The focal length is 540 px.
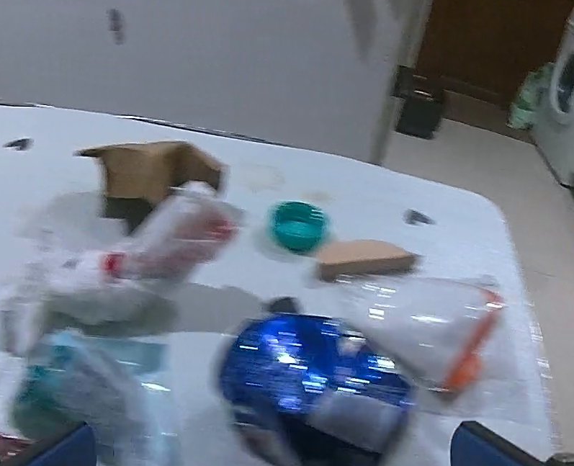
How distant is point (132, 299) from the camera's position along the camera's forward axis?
0.344 metres

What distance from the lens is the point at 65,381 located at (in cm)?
23.8

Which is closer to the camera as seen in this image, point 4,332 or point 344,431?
point 344,431

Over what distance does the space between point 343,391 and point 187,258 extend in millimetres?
138

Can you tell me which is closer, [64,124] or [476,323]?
[476,323]

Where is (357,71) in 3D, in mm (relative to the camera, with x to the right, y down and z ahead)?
(142, -328, 1051)

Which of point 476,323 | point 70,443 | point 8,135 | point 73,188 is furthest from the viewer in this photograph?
point 8,135

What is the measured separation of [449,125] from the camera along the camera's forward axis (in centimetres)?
272.7

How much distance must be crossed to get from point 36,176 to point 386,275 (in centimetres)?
34.2

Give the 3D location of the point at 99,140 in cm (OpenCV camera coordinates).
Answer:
(-19.9, -10.3, 54.9)

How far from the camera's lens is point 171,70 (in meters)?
1.099

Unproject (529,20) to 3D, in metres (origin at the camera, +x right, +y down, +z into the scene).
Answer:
(1.382, -1.257, 2.706)

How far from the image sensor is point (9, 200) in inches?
17.69

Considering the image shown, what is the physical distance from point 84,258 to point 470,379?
28.3cm

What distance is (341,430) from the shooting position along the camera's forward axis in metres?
0.253

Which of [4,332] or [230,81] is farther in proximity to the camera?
[230,81]

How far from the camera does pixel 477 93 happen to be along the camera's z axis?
3022 mm

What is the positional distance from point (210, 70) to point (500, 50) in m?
2.363

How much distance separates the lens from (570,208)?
2259 millimetres

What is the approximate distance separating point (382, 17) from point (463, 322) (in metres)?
0.801

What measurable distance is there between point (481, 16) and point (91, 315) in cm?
301.2

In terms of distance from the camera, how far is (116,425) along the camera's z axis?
254 mm

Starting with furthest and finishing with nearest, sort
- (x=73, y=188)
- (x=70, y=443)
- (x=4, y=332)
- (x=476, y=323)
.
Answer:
1. (x=73, y=188)
2. (x=476, y=323)
3. (x=4, y=332)
4. (x=70, y=443)
